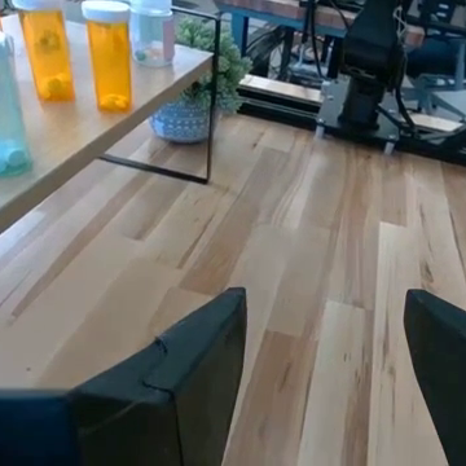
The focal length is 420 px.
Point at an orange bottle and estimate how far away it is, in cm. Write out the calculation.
Location: (113, 23)
Edges: (91, 56), (130, 54)
Apparent size = √((130 - 91)² + (56 - 54)²) = 39 px
Physical size ≈ 2.3 cm
Depth = focal length · physical size / apparent size = 420 · 2.3 / 39 = 24.8 cm
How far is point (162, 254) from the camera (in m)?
0.388
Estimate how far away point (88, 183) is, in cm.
45.5
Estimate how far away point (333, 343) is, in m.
0.338
